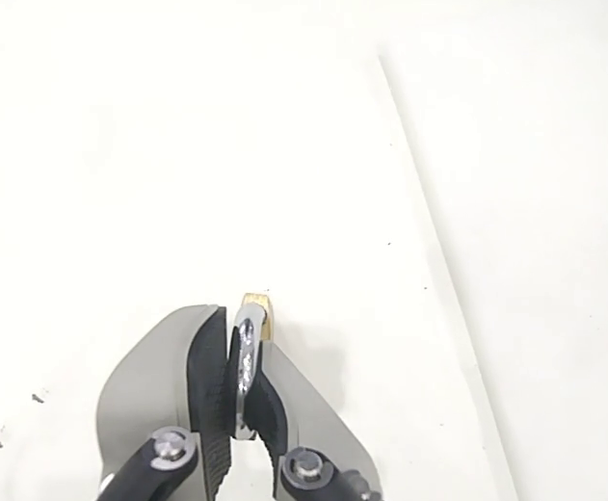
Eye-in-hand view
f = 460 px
What depth does the camera see the spot at (468, 222) at? In centimetres, please. Answer: approximately 18.7 centimeters
For the log: distance between the spot at (425, 50) and the spot at (468, 222)? In centimetres, please. Answer: approximately 6.7 centimeters
What distance separates the spot at (191, 184) from the camera? In centimetres, please. Answer: approximately 17.7 centimeters
Is distance camera to the spot at (436, 401) smaller than 10 centimeters? Answer: no
Is the spot at (8, 397) or the spot at (425, 50) the nearer one? Answer: the spot at (8, 397)
Compute the depth of the spot at (25, 435) in camera coordinates. In centimetres, please. Answer: approximately 15.3 centimeters
I want to know how far the spot at (80, 458) is from the camera. In centimetres, please. Answer: approximately 15.4 centimeters
